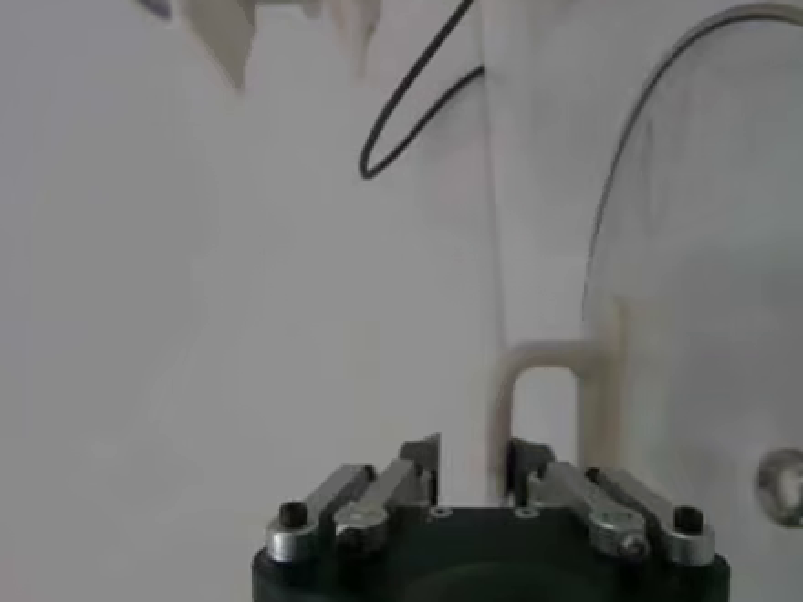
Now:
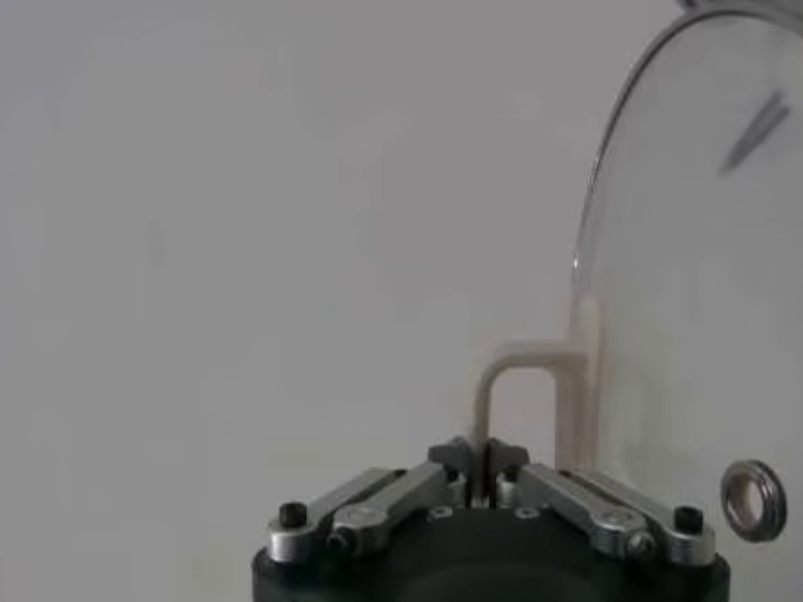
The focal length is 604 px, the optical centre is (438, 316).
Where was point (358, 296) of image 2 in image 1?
[25, 296]
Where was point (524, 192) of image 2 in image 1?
[197, 187]
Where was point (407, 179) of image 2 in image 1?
[75, 176]
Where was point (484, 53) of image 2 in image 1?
[152, 52]
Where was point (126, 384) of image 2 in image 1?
out of view
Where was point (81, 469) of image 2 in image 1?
out of view
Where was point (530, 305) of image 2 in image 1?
[207, 299]
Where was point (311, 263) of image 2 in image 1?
out of view
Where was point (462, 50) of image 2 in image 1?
[129, 48]
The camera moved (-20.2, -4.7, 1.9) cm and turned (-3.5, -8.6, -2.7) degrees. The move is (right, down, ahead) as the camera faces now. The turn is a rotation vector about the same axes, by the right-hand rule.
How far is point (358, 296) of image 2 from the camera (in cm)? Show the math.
Match in image 1: (25, 296)
Lens distortion: small
Without the rotation = (25, 296) rotated by (3.5, 8.6, 2.7) degrees = (147, 246)
Parallax in x = 147 - 358 = -211 px
Pixels from centre = 147 - 438 = -291 px
Depth = (focal length * move right - pixels from centre * move ahead) / parallax = (604 * (-20.2) - (-291) * 1.9) / (-211) = (-12200.8 - (-552.9)) / (-211) = -11647.9 / (-211) = 55.2 cm
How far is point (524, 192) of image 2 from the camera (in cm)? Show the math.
Match in image 1: (197, 187)
Lens distortion: small
Without the rotation = (197, 187) rotated by (3.5, 8.6, 2.7) degrees = (301, 146)
Parallax in x = 301 - 524 = -223 px
Pixels from centre = 301 - 438 = -137 px
Depth = (focal length * move right - pixels from centre * move ahead) / parallax = (604 * (-20.2) - (-137) * 1.9) / (-223) = (-12200.8 - (-260.3)) / (-223) = -11940.5 / (-223) = 53.5 cm
